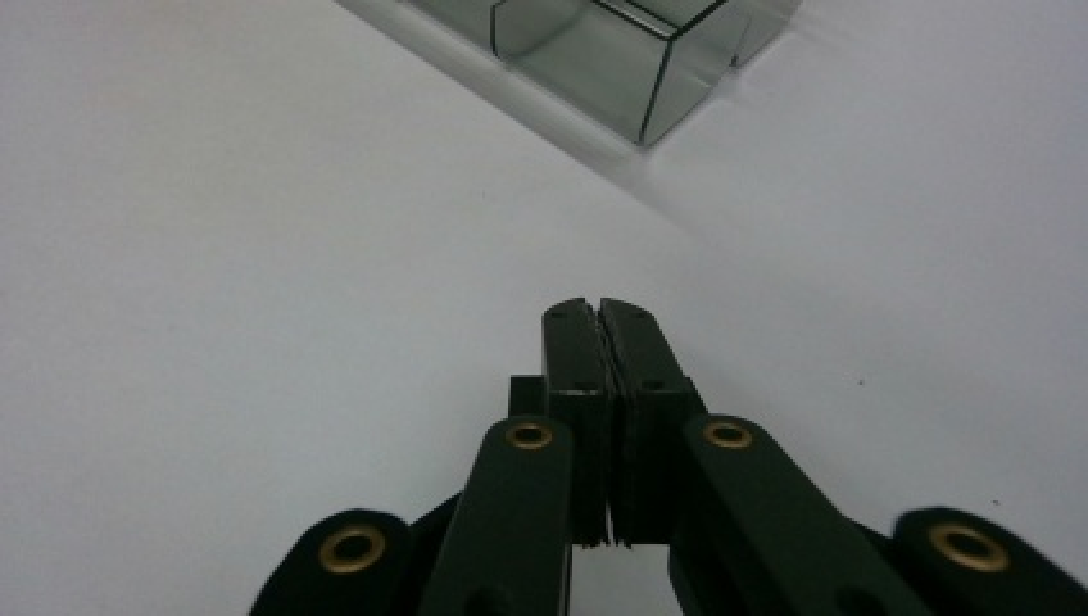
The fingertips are 3.0 centimetres off the table.
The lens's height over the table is 12.9 centimetres.
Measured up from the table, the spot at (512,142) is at 0.0 centimetres.
